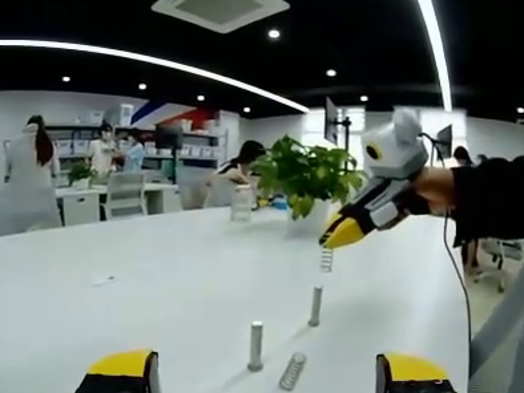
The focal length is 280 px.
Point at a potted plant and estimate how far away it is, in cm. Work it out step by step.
Location: (306, 174)
Opposite edges: (275, 143), (330, 202)
Size in pixels = √((330 − 275)² + (202 − 143)²) = 81 px
True size ≈ 27.9 cm
Depth = focal length × true size / size in pixels = 280 × 27.9 / 81 = 96.4 cm
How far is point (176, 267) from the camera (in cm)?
57.9
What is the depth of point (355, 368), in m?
0.28
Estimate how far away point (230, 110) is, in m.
6.50
